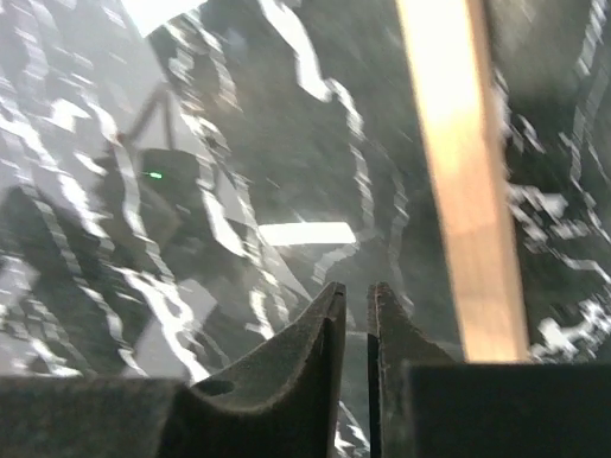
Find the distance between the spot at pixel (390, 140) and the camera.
roughly 15.8 centimeters
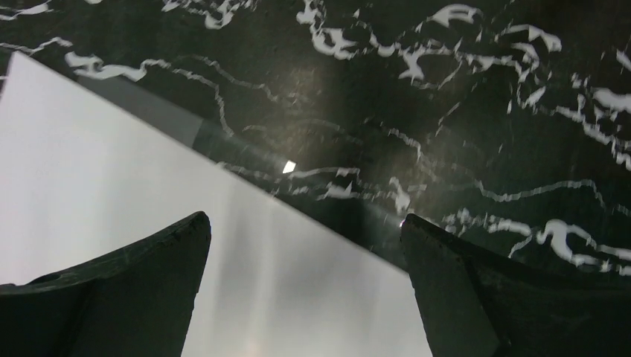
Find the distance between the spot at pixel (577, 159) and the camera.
roughly 19.5 centimeters
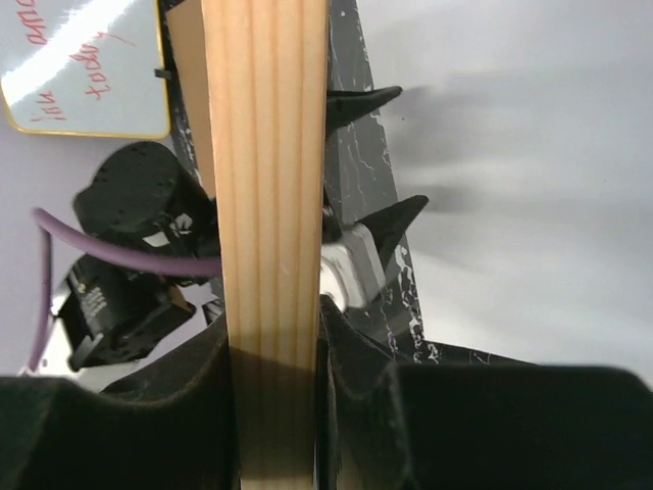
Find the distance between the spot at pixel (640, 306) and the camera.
roughly 28.9 centimeters
